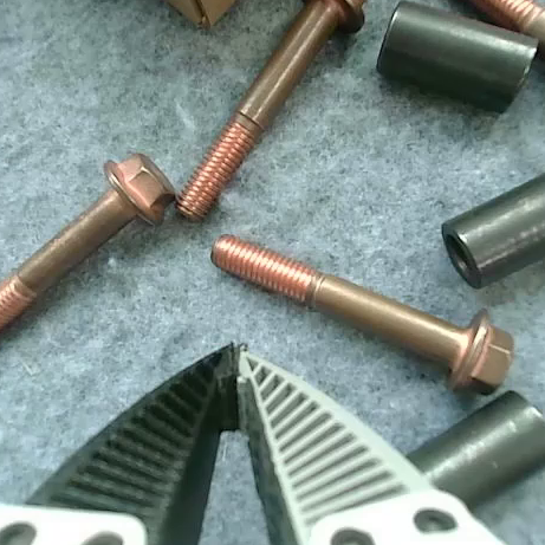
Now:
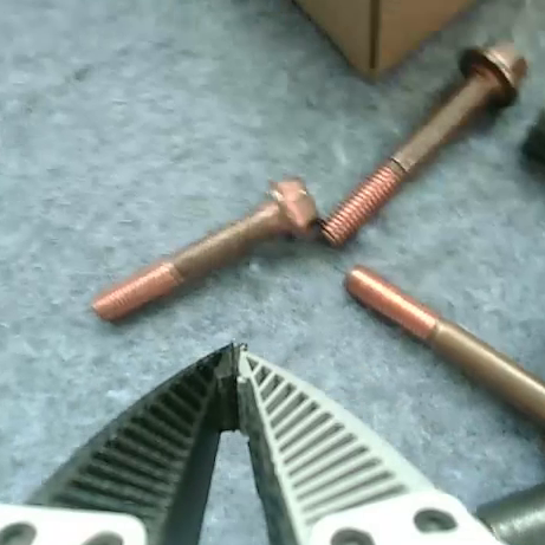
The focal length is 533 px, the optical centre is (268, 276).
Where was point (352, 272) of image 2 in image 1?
[218, 244]
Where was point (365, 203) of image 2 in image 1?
[219, 167]
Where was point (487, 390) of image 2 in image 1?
[385, 341]
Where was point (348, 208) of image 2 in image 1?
[201, 176]
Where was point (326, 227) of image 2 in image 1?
[182, 202]
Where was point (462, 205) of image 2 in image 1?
[326, 145]
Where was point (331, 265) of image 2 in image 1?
[198, 241]
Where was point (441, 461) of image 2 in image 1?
hidden
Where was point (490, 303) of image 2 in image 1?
[372, 245]
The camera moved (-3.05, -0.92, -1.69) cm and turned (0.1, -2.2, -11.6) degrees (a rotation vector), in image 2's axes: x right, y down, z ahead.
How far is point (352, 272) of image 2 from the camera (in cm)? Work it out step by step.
In image 1: (218, 244)
Lens distortion: small
Without the rotation = (218, 244) rotated by (-0.1, 2.2, 11.6) degrees = (246, 238)
Parallax in x = 246 - 352 = -106 px
Pixels from centre = 246 - 268 = -22 px
Depth = (focal length × move right - pixels from centre × move ahead) / parallax = (533 × (-3.05) - (-22) × (-1.69)) / (-106) = (-1625.65 - 37.18) / (-106) = -1662.83 / (-106) = 15.7 cm
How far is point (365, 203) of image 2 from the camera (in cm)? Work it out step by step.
In image 1: (219, 167)
Lens distortion: small
Without the rotation = (219, 167) rotated by (-0.1, 2.2, 11.6) degrees = (262, 163)
Parallax in x = 262 - 365 = -103 px
Pixels from centre = 262 - 268 = -6 px
Depth = (focal length × move right - pixels from centre × move ahead) / parallax = (533 × (-3.05) - (-6) × (-1.69)) / (-103) = (-1625.65 - 10.14) / (-103) = -1635.79 / (-103) = 15.9 cm
